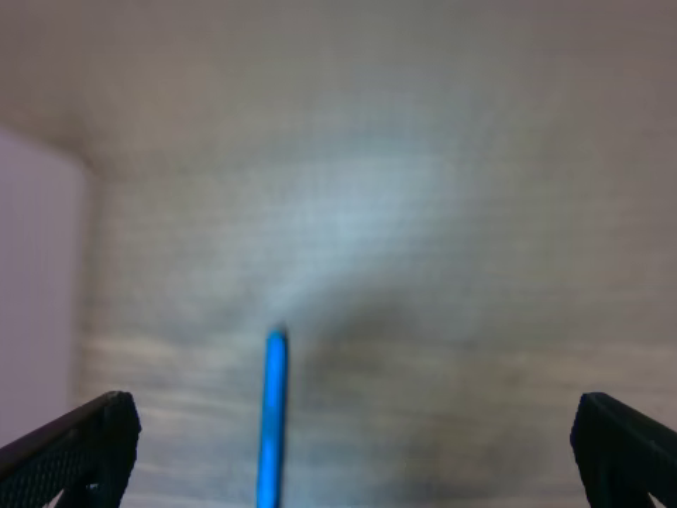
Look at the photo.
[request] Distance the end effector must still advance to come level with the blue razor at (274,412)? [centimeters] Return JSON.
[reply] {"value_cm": 10.7}
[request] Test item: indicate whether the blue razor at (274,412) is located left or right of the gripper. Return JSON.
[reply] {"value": "left"}
